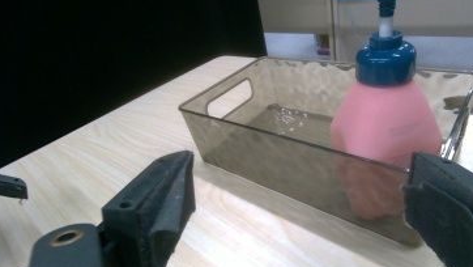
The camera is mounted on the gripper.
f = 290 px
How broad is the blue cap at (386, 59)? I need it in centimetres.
3.5 centimetres

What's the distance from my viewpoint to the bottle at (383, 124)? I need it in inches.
7.2 inches

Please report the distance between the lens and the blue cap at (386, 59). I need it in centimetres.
17.4 centimetres

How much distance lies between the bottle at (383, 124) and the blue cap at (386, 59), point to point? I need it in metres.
0.041 metres

